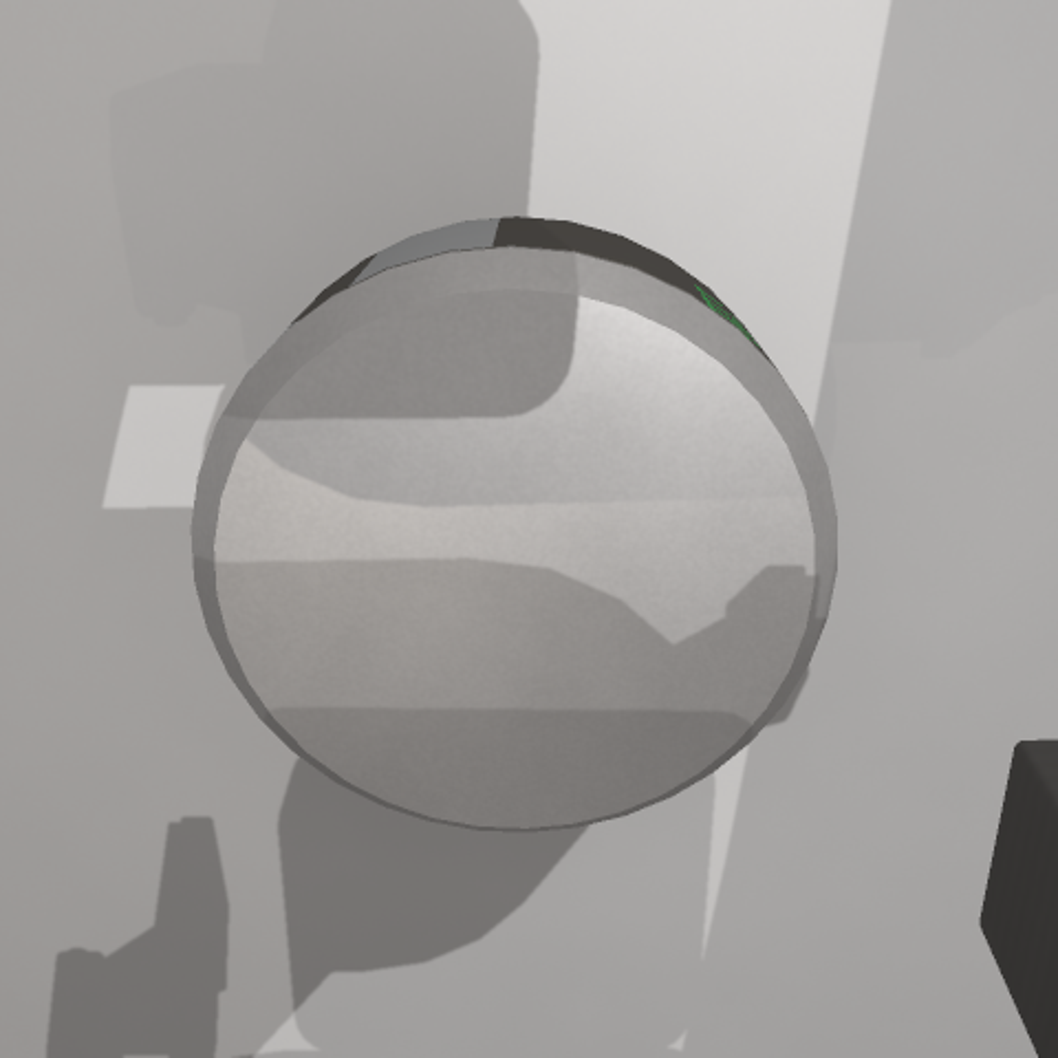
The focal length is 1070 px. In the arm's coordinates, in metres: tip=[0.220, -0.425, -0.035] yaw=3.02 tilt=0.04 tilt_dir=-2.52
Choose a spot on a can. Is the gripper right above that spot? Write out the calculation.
Can: at (514, 530)
Spot straight below the gripper: (493, 567)
Error right in the picture ≈ 0.002 m
Error up in the picture ≈ 0.005 m
Picture right, in the arm's axes = (cos(yaw), sin(yaw)) = (cos(3.02), sin(3.02)) = (-0.993, 0.121)
Picture up, in the arm's axes = (-sin(yaw), cos(yaw)) = (-0.121, -0.993)
Move = error right × picture right + error up × picture up = 0.002 × (-0.993, 0.121) + 0.005 × (-0.121, -0.993) = (-0.003, -0.005) m
New position = tip + move = (0.220, -0.425) + (-0.003, -0.005) = (0.217, -0.430) m
Length of the move = √((-0.003)² + (-0.005)²) = 0.006 m
Lined up (within 0.02 m)? 0.006 < 0.02, so yes
